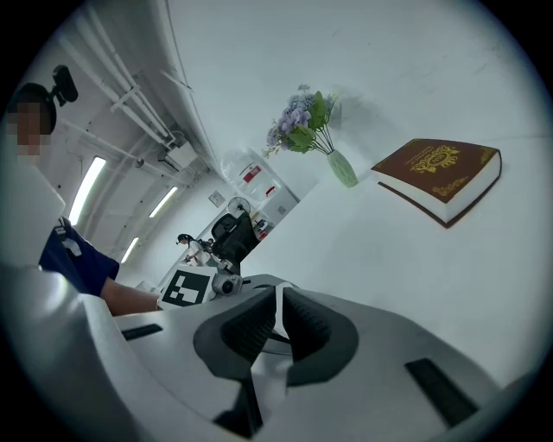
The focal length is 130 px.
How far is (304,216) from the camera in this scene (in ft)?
1.675

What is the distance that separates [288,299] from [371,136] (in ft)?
1.592

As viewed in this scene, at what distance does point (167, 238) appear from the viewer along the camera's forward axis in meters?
4.191

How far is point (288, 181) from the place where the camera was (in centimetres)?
105.2

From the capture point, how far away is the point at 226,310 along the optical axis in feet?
0.209

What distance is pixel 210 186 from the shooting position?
509.3 centimetres

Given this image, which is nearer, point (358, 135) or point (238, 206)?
point (358, 135)

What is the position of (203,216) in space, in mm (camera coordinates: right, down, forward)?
(-3070, -239, 4932)

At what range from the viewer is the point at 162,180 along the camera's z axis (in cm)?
308.1

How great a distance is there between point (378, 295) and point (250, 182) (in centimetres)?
114.1

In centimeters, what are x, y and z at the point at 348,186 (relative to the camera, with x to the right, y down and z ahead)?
(23.5, -11.8, 40.0)

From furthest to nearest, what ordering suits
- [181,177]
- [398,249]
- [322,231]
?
[181,177]
[322,231]
[398,249]

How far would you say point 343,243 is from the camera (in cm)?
25.1

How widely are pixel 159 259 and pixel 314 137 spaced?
6.365 meters

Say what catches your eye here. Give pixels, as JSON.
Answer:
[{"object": "lid", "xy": [278, 312]}]

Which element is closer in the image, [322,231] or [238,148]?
[322,231]

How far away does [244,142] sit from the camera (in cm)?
103.2

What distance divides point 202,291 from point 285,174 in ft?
3.195
